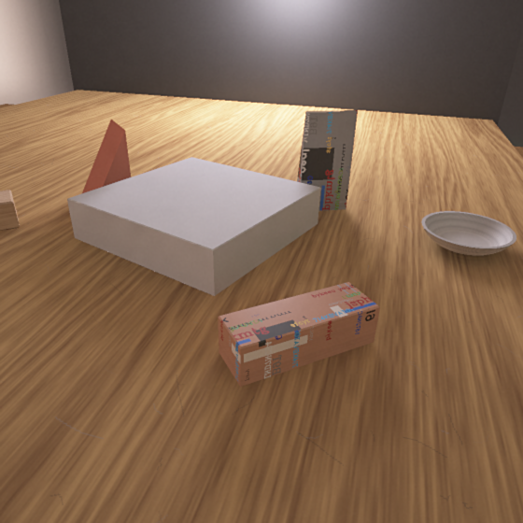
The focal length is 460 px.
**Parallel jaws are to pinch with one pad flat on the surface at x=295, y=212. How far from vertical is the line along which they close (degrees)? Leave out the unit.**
90

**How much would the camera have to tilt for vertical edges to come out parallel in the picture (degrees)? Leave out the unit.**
29

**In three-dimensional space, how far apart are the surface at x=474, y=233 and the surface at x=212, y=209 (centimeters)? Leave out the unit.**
26

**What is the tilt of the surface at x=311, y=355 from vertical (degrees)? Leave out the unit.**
0

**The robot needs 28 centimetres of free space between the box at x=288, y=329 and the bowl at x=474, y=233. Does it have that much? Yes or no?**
No.

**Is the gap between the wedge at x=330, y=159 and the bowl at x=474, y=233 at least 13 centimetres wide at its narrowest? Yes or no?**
No.

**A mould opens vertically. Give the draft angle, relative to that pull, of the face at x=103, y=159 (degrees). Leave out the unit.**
29

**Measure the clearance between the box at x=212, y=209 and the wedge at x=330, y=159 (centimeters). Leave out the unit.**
2

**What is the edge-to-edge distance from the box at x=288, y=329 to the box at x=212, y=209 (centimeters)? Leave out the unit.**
6

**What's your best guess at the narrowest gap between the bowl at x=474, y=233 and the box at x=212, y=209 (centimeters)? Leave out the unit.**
10

